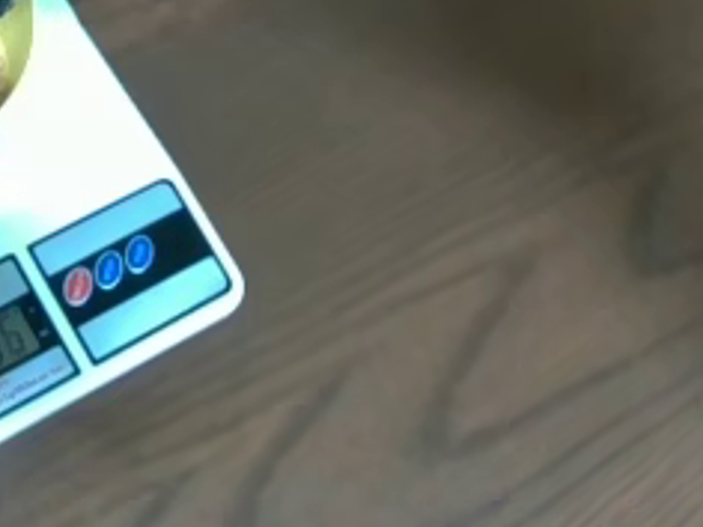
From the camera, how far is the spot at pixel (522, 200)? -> 47.0 centimetres
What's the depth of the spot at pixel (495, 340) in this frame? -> 43.7 centimetres
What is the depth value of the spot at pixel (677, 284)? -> 47.6 centimetres
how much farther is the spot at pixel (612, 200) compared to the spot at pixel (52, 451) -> 12.4 centimetres
